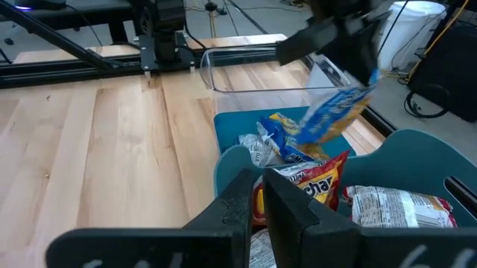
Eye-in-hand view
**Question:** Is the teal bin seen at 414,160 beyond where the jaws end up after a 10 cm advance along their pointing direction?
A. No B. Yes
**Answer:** B

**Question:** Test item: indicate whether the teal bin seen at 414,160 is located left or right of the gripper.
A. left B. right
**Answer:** B

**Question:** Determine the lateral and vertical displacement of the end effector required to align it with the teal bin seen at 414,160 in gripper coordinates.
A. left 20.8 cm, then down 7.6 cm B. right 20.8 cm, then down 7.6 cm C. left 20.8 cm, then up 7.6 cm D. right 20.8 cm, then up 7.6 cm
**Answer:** B

